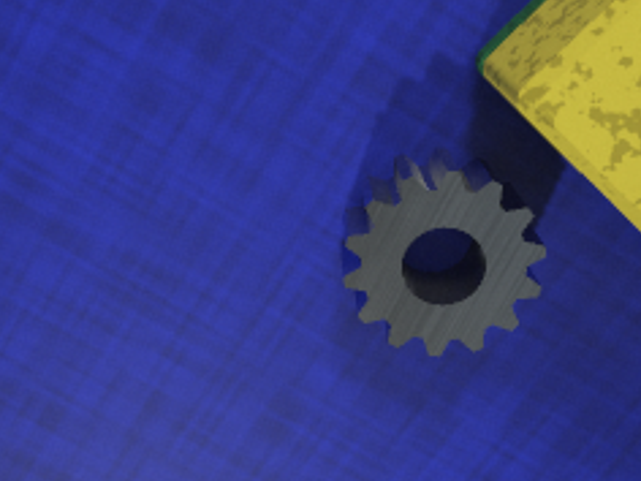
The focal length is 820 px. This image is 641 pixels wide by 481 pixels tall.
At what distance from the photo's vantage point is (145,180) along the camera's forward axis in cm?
15.8

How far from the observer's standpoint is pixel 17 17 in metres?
0.145

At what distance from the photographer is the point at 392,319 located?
15.4 centimetres

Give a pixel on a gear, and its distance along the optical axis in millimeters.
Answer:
(457, 286), 158 millimeters

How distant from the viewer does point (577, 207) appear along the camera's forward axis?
161 millimetres

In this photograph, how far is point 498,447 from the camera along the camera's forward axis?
18.2 centimetres
